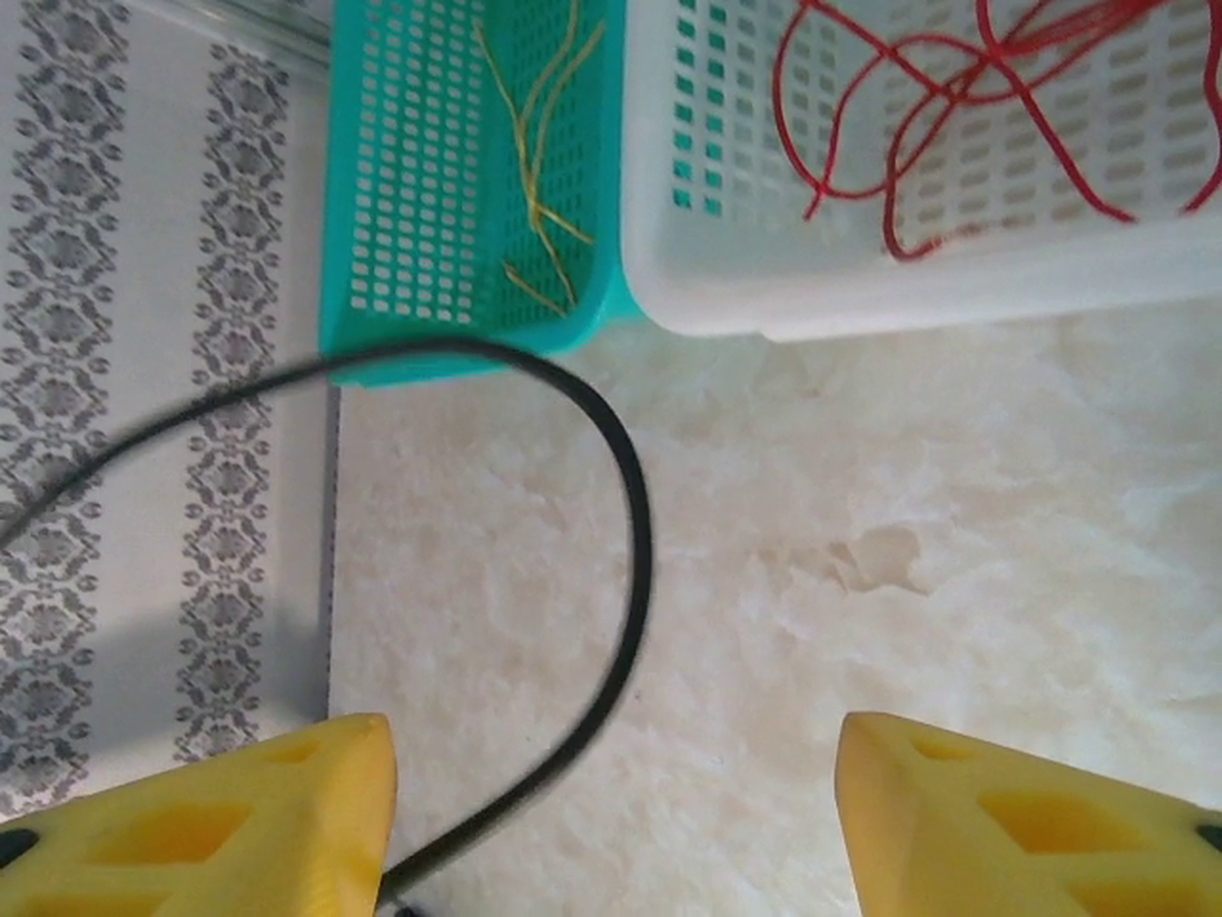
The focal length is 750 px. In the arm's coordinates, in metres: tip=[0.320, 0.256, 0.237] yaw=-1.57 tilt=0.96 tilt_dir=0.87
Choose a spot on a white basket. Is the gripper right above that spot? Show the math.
White basket: pixel (722, 258)
Where the gripper would land: (1116, 620)
Error right in the image ≈ -0.093 m
Error up in the image ≈ 0.127 m
Image right, in the arm's axes = (cos(yaw), sin(yaw)) = (cos(-1.57), sin(-1.57)) = (0.001, -1.000)
Image up, in the arm's axes = (-sin(yaw), cos(yaw)) = (1.000, 0.001)
Move = error right × image right + error up × image up = -0.093 × (0.001, -1.000) + 0.127 × (1.000, 0.001) = (0.127, 0.093) m
Target = tip + move = (0.320, 0.256) + (0.127, 0.093) = (0.447, 0.349) m
Distance to move = √(0.127² + 0.093²) = 0.157 m
Lined up (within 0.02 m)? 0.157 ≥ 0.02, so no
